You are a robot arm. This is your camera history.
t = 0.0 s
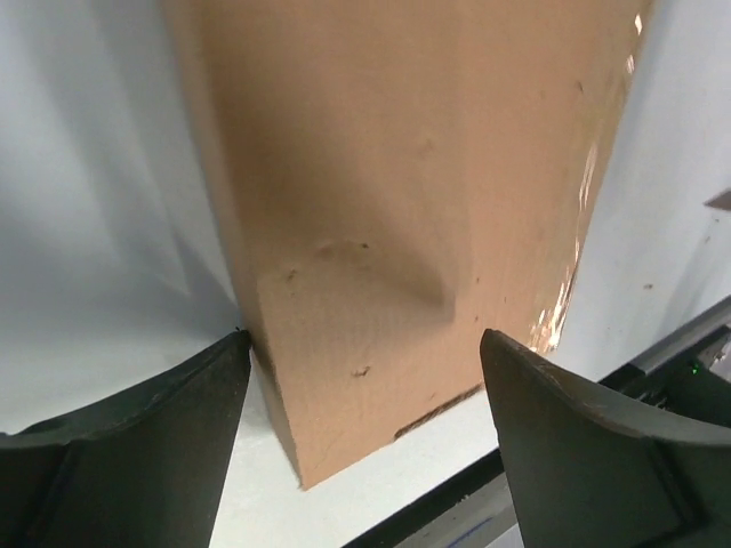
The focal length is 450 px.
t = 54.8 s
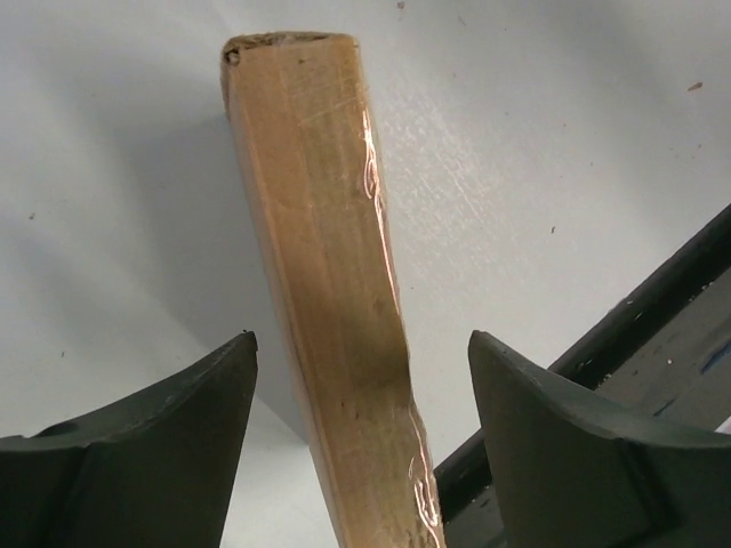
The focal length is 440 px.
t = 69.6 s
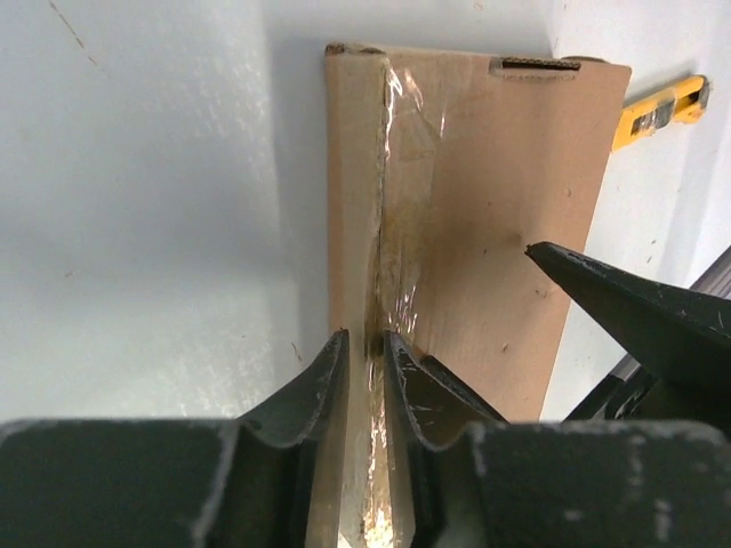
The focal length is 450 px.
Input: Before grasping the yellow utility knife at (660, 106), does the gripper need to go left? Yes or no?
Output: no
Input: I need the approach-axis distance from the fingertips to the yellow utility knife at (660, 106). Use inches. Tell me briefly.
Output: Estimated 7 inches.
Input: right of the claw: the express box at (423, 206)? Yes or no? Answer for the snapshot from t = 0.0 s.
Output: yes
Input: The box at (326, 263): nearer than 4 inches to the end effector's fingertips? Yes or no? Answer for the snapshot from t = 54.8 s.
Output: yes
